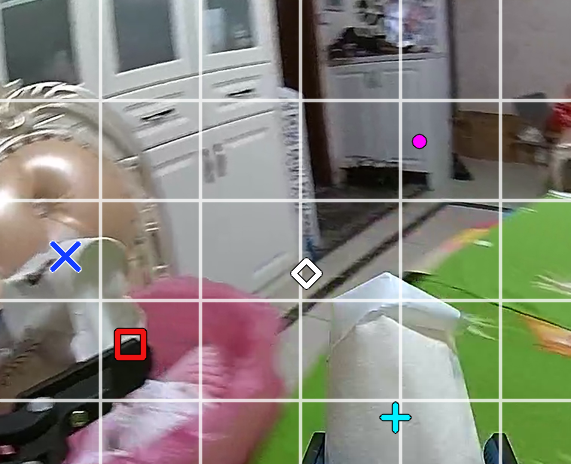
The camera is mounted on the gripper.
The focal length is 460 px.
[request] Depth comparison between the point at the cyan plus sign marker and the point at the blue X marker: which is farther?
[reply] The point at the blue X marker is further.
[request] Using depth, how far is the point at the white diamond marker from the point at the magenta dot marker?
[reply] approx 1478 mm
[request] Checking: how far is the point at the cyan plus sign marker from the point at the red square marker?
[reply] Looks like 96 mm.
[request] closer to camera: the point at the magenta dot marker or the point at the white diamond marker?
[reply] The nearer one is the point at the white diamond marker.
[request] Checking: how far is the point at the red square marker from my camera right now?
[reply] Its depth is about 151 mm.
